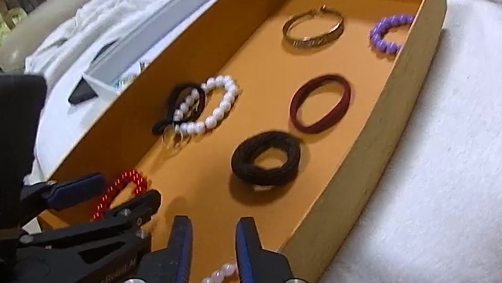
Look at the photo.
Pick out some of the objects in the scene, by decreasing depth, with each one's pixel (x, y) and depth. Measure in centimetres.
1. black hair tie: [180, 91], 30.2 cm
2. white bead bracelet: [186, 129], 27.8 cm
3. gold bangle: [320, 40], 26.9 cm
4. purple bead bracelet: [377, 35], 23.8 cm
5. black hair tie: [243, 166], 21.5 cm
6. dark red bangle: [340, 110], 21.4 cm

